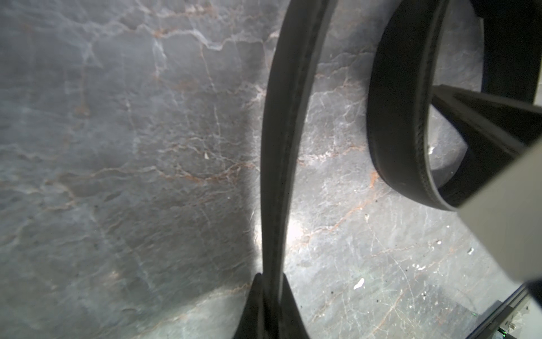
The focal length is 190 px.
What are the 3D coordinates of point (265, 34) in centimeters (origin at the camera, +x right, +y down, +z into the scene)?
(-0.2, -6.0, 8.8)

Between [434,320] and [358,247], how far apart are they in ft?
0.690

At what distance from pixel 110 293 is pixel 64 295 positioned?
0.014m

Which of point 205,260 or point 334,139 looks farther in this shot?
point 334,139

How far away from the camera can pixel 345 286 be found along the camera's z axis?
14.7cm

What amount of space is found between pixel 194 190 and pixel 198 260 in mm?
33

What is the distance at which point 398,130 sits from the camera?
114 mm

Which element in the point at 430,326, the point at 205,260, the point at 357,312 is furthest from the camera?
the point at 430,326

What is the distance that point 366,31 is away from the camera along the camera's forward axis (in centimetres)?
11.4

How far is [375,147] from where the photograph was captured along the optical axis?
5.08 inches

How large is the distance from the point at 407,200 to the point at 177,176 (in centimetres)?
18.2

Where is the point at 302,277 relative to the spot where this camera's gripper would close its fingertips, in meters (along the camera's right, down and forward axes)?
(0.022, 0.015, 0.030)

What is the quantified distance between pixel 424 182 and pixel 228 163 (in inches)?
4.80

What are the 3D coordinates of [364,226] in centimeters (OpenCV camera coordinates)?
(7.2, 4.0, 14.4)

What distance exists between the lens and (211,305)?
3.90 inches

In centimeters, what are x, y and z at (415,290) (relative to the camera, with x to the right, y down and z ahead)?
(15.7, 12.0, 20.2)

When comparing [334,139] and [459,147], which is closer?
[334,139]

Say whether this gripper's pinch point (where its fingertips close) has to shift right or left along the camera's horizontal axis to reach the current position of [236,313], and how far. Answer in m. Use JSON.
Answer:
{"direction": "left", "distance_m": 0.019}

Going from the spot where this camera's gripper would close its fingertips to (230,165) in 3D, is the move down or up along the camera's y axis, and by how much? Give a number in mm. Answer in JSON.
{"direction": "up", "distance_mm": 53}

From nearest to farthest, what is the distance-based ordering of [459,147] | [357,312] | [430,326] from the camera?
1. [357,312]
2. [459,147]
3. [430,326]

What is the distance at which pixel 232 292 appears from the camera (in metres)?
0.103

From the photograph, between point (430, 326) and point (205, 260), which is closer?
point (205, 260)

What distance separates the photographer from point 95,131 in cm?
6.8

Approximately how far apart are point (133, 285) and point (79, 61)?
0.083 meters

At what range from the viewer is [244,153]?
94 mm

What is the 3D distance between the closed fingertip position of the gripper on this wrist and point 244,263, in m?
0.016

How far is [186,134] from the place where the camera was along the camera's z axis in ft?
0.266
